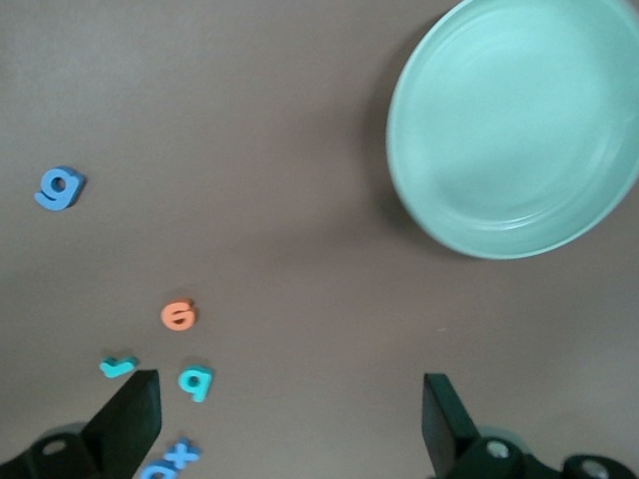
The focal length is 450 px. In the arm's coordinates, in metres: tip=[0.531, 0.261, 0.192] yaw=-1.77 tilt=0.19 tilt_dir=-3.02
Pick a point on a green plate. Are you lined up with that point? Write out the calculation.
Green plate: pixel (526, 106)
Where the gripper would land: (293, 221)
Offset right in the image ≈ 0.176 m
Offset up in the image ≈ 0.087 m
Image right, in the arm's axes = (cos(yaw), sin(yaw)) = (cos(-1.77), sin(-1.77)) = (-0.198, -0.980)
Image up, in the arm's axes = (-sin(yaw), cos(yaw)) = (0.980, -0.198)
Move = offset right × image right + offset up × image up = 0.176 × (-0.198, -0.980) + 0.087 × (0.980, -0.198) = (0.050, -0.190) m
Target = tip + move = (0.531, 0.261) + (0.050, -0.190) = (0.581, 0.071) m
Distance to move = √(0.050² + (-0.190)²) = 0.196 m
Lined up (within 0.02 m)? 0.196 ≥ 0.02, so no
